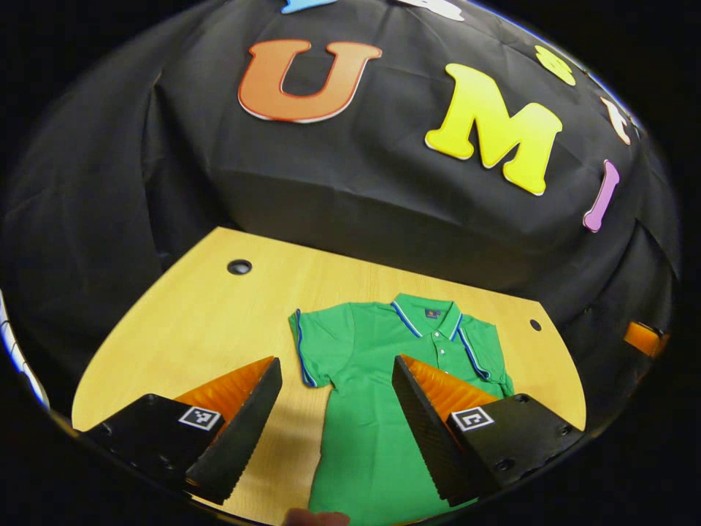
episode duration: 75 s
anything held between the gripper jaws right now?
no, nothing held
Distance from camera to the green polo shirt near (x=382, y=387): does it exceed 50 centimetres? Yes or no?
No
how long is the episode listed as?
It's listed as 75 s.
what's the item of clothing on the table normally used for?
It's worn on the upper body.
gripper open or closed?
open
